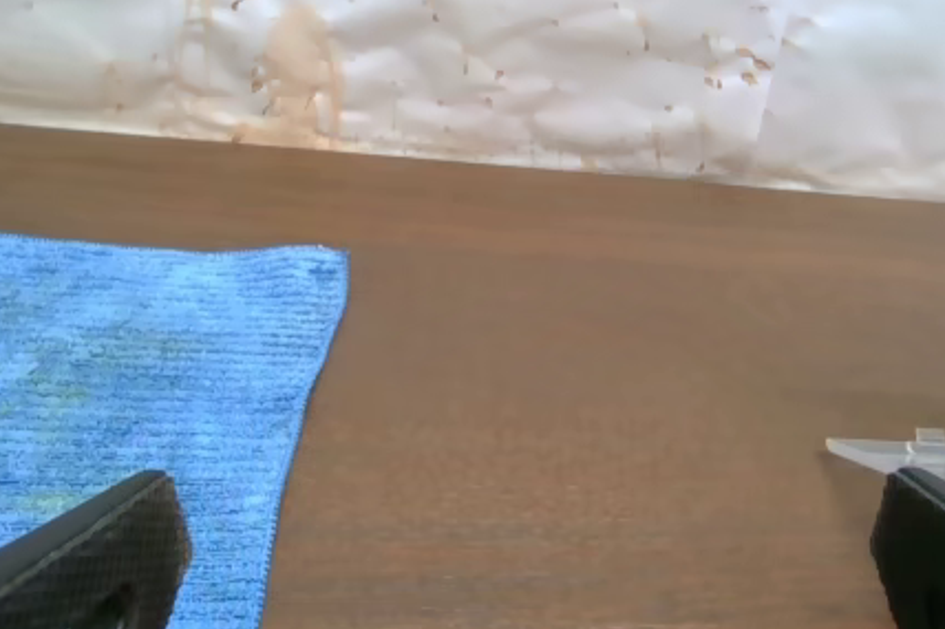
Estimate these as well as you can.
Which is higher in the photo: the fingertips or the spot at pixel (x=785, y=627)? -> The fingertips are higher in the photo.
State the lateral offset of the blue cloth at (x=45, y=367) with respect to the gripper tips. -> From here, 23.7 cm left.
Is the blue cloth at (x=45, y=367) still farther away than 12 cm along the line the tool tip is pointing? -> Yep.
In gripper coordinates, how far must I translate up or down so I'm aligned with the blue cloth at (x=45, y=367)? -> Shift 12.8 cm down.
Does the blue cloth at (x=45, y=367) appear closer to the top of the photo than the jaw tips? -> Yep.
